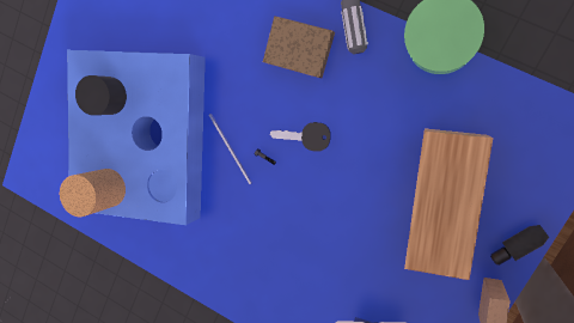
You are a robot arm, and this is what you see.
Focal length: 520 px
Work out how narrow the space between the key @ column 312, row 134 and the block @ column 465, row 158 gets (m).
About 0.078 m
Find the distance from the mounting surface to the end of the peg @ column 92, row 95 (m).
About 0.027 m
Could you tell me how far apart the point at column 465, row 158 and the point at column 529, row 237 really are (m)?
About 0.085 m
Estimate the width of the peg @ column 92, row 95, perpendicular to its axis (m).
About 0.034 m
